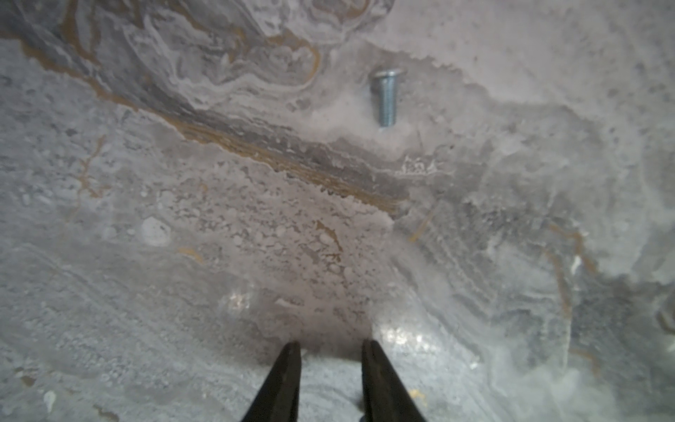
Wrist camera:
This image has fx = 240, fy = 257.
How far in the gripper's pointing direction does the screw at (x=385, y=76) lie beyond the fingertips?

0.9 inches

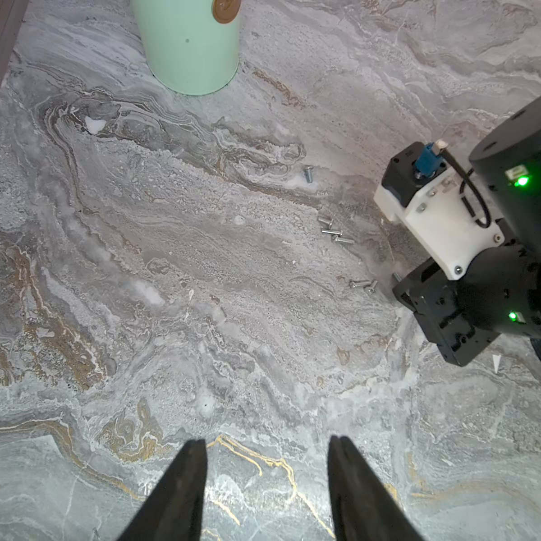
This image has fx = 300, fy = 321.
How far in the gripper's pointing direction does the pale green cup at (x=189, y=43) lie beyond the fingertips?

11.1 inches

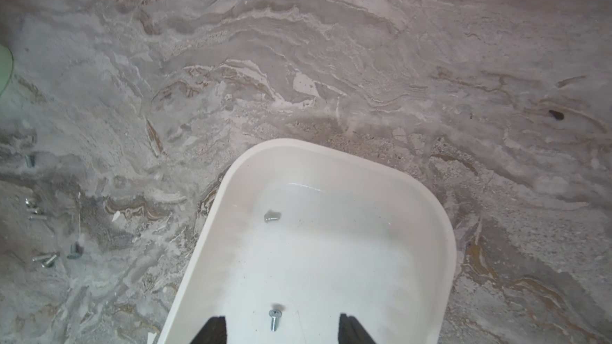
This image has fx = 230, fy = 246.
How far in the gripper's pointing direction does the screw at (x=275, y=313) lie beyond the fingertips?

3.2 inches

